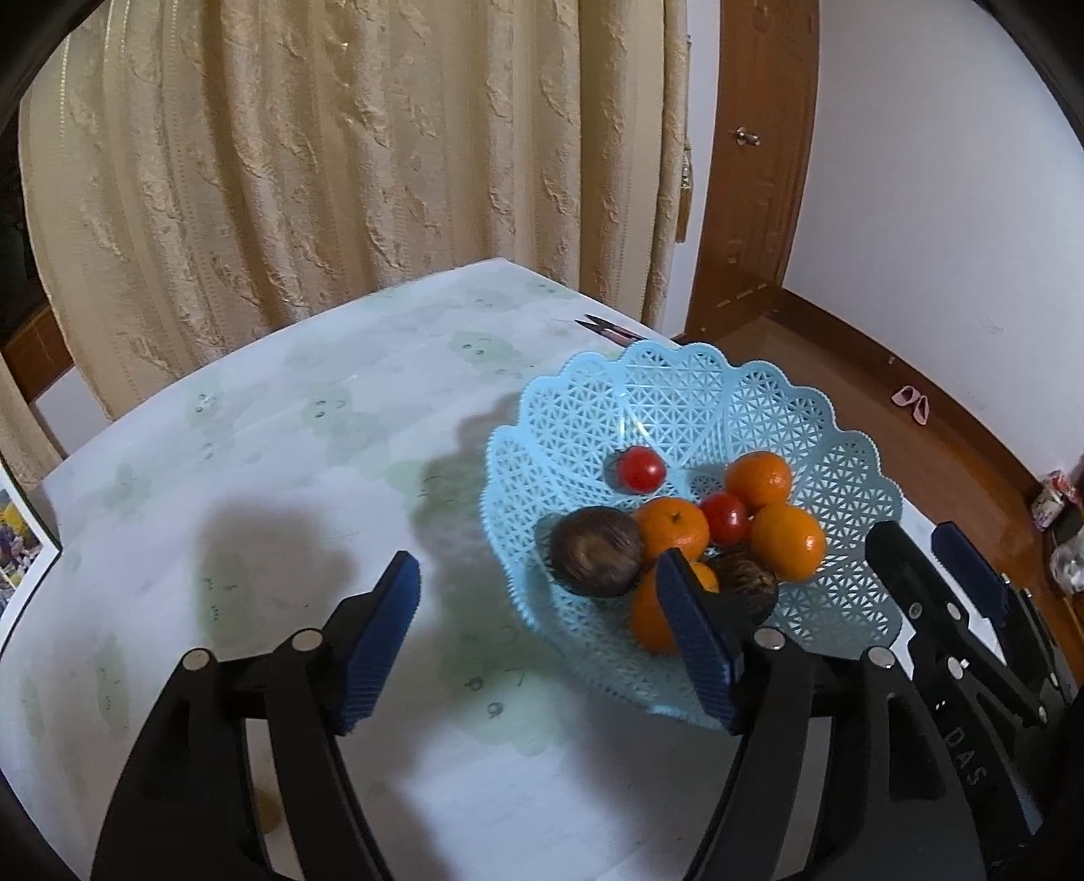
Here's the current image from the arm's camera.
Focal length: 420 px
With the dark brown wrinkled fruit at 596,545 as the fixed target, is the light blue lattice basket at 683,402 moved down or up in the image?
Down.
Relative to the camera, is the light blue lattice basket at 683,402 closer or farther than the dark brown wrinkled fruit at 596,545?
Farther.
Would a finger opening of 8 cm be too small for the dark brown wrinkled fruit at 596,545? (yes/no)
No.
